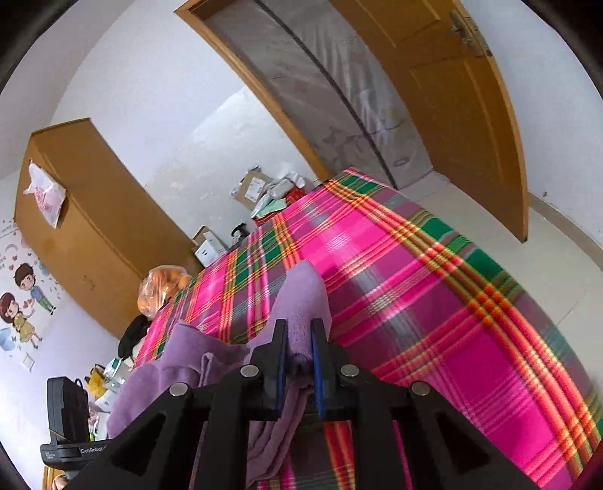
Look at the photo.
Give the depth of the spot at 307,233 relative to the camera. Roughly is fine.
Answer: Roughly 40 cm from the viewpoint.
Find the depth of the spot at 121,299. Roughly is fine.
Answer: About 107 cm.
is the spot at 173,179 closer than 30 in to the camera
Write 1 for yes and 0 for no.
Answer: 0
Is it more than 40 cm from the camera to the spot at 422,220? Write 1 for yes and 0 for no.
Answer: 0
